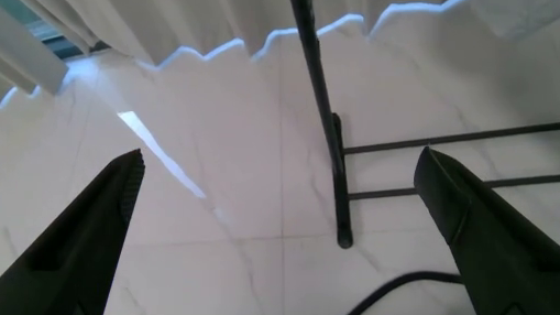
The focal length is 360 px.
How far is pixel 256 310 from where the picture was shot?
92.0 centimetres

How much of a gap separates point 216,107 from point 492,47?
0.89 m

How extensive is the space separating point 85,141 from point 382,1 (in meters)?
1.18

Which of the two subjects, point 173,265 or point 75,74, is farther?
point 75,74

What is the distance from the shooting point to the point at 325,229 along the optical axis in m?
0.99

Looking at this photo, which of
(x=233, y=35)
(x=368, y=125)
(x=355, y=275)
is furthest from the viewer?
(x=233, y=35)

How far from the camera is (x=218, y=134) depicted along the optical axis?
1210 mm

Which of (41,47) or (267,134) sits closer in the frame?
(267,134)

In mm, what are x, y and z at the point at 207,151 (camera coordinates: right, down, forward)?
(-245, -20, 1189)

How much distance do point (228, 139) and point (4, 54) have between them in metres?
0.95

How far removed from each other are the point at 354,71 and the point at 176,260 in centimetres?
82.4

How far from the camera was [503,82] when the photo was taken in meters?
1.07

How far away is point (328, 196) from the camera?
40.52 inches

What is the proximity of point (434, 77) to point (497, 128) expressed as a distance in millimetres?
235

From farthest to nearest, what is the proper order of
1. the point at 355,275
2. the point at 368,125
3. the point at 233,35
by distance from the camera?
the point at 233,35 → the point at 368,125 → the point at 355,275

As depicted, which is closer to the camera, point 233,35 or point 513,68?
point 513,68

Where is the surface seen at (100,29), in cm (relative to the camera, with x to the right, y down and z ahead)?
(-68.5, -49.1, 132.5)

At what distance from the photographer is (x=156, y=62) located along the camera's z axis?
4.628 feet

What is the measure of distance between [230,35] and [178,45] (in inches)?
8.86

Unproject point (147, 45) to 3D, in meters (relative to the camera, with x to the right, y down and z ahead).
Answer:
(-0.507, -0.429, 1.347)

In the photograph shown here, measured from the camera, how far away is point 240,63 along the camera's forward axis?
52.59 inches

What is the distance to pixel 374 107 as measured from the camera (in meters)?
1.13

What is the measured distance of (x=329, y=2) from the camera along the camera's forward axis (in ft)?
4.06
